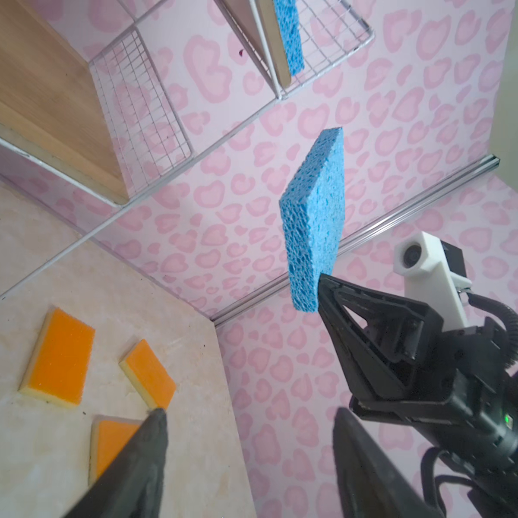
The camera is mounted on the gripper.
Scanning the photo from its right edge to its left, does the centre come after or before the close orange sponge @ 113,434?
before

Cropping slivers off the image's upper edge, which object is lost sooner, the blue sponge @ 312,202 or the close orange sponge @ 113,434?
the blue sponge

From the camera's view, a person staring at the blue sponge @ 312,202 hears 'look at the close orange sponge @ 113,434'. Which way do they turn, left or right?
left

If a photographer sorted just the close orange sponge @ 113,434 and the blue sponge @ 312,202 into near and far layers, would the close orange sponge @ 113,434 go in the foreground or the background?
the background

